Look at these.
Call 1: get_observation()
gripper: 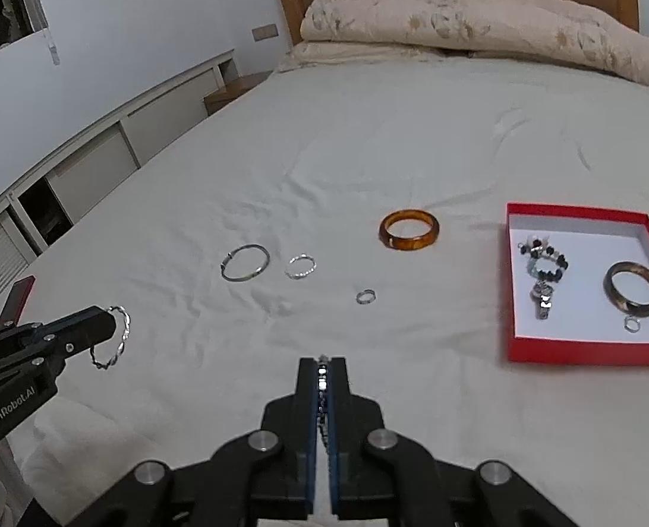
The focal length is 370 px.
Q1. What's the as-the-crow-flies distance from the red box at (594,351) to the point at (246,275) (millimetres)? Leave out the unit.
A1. 401

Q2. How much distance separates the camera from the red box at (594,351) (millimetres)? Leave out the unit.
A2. 242

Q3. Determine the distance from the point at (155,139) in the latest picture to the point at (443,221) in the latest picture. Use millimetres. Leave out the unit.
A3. 1645

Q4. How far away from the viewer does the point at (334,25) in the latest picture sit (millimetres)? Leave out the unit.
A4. 1308

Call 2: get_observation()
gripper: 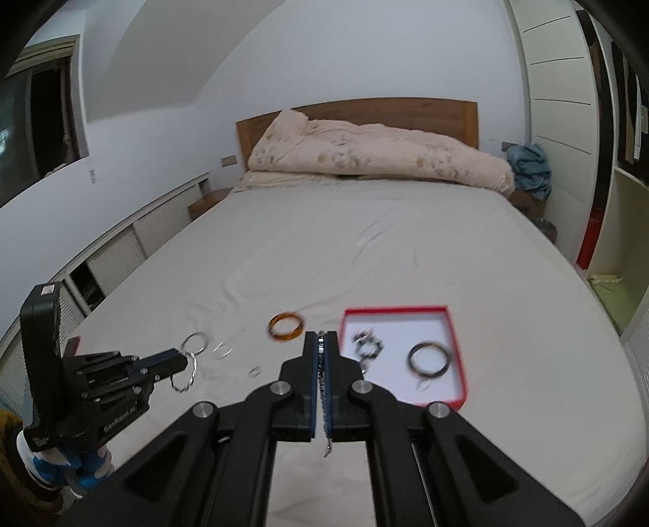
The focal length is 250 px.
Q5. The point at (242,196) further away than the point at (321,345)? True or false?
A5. True.

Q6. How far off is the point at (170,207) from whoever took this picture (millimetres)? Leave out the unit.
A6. 1671

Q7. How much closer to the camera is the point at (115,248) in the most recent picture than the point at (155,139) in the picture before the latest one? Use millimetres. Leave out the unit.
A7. 405

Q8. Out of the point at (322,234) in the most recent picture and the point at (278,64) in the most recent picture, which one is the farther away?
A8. point at (278,64) in the most recent picture

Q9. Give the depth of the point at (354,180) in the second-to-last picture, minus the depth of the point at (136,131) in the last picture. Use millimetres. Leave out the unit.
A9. -590

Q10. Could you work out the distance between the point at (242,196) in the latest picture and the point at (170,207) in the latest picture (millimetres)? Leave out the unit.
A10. 723

